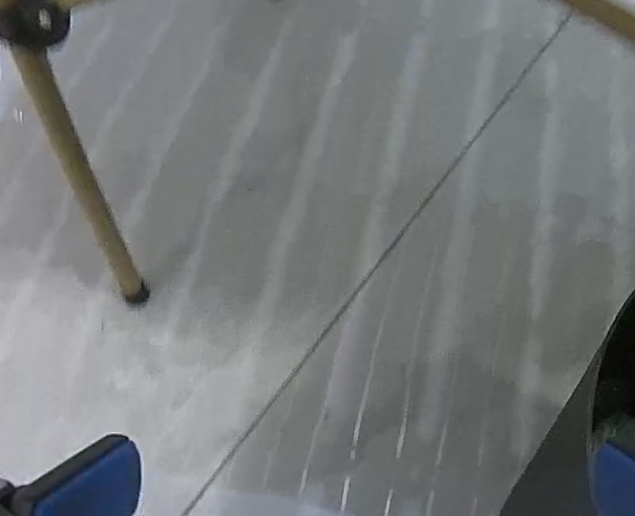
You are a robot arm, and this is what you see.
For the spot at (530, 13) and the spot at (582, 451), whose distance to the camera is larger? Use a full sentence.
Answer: Measured from the camera, the farther of the spot at (530, 13) and the spot at (582, 451) is the spot at (530, 13).
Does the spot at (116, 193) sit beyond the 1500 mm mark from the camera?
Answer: No.
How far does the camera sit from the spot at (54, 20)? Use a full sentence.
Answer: The z-distance from the camera to the spot at (54, 20) is 345 mm.
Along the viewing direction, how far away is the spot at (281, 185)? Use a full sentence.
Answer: The z-distance from the camera to the spot at (281, 185) is 666 mm.
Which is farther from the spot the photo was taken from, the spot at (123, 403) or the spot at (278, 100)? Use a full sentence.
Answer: Ranking the spot at (123, 403) and the spot at (278, 100) by depth, the farther comes out as the spot at (278, 100).
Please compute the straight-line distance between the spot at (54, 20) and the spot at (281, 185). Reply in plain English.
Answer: Straight-line distance, the spot at (54, 20) to the spot at (281, 185): 343 mm.
